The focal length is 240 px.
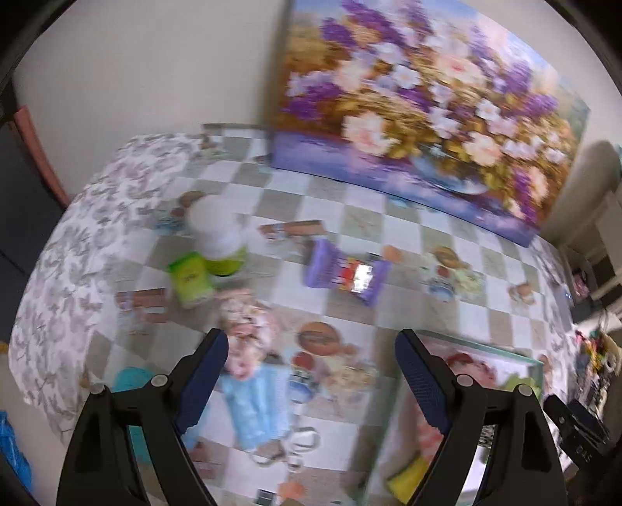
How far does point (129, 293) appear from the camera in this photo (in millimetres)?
266

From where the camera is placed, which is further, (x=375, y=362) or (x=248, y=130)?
(x=248, y=130)

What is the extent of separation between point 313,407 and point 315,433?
32 mm

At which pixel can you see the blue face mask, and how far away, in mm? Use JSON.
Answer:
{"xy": [254, 408], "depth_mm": 207}

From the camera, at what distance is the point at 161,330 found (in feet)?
0.822

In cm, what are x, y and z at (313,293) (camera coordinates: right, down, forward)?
(0.4, 3.3, 29.4)

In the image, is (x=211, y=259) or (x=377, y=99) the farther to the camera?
(x=377, y=99)

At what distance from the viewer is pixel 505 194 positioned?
0.322m

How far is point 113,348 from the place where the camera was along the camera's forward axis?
0.743 feet

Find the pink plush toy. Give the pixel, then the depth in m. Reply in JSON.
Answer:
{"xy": [248, 322], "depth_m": 0.245}

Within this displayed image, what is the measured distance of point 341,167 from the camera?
1.229 feet

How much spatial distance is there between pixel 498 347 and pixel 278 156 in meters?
0.487

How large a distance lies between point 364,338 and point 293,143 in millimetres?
317

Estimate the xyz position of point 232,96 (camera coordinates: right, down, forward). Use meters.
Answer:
(-0.162, -0.356, 0.386)

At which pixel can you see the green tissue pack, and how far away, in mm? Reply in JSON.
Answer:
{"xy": [190, 278], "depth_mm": 264}

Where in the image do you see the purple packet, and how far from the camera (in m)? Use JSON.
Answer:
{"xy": [346, 274], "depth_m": 0.273}

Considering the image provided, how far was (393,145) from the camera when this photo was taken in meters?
0.329

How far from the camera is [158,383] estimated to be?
0.065 metres

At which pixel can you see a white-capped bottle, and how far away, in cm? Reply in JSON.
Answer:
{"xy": [217, 233], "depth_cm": 21.3}

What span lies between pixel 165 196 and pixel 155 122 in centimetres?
29.6

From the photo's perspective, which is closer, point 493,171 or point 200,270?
point 200,270

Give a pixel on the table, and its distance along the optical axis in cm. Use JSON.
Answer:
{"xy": [388, 218], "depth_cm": 36.3}

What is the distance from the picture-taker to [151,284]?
0.277 meters
